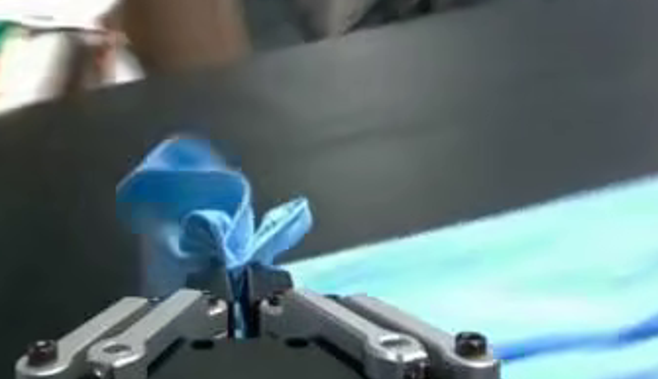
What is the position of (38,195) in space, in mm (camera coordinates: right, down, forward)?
(-209, 6, 440)

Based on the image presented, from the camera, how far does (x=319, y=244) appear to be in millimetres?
362

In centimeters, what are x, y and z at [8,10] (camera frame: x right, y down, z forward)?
(-46.0, -25.5, 84.8)

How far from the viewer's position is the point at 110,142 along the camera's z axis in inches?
19.36

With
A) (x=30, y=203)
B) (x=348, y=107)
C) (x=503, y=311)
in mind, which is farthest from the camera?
(x=348, y=107)

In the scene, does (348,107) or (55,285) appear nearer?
(55,285)

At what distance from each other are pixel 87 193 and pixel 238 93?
0.16 metres

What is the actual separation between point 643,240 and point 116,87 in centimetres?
44.5

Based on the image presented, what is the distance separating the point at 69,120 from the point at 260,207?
242mm

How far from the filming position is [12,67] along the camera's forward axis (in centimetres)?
68.5

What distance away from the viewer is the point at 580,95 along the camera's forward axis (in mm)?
462

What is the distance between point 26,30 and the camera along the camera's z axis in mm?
795

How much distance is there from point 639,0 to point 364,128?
0.29 metres

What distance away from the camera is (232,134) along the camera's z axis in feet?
1.57

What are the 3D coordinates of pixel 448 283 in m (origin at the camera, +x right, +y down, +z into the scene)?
(0.054, 0.043, 0.321)

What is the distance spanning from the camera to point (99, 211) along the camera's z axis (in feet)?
1.36

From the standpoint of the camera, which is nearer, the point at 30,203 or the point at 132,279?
the point at 132,279

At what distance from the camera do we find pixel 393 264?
337mm

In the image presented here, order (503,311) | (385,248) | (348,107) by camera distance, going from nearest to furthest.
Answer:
(503,311)
(385,248)
(348,107)

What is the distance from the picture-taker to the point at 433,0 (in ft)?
7.68

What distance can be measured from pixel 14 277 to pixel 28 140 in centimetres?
18.8

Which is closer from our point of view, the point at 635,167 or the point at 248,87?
the point at 635,167

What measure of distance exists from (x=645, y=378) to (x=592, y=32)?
0.35 metres
